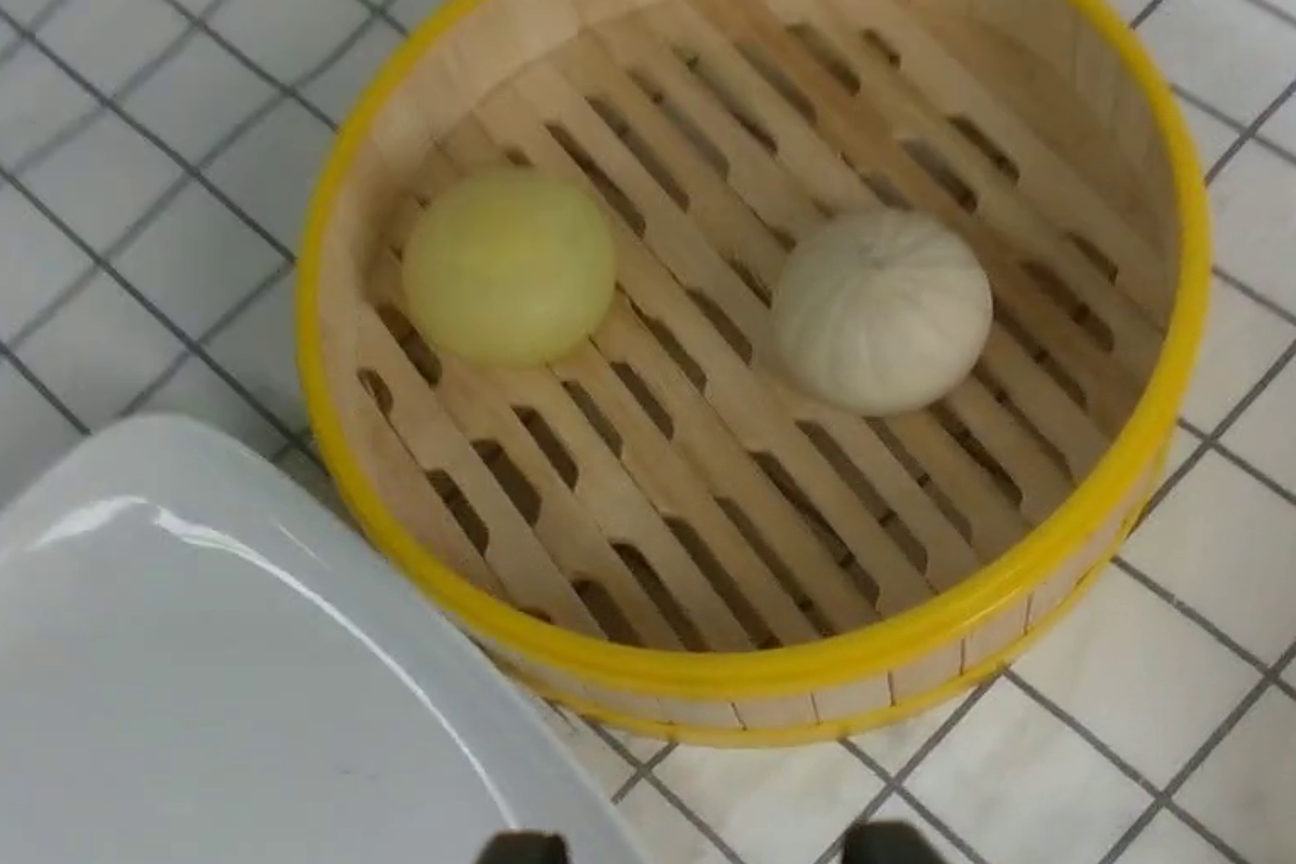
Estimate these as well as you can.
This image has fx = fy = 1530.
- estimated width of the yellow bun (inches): 2.2
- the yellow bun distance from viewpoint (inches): 15.3
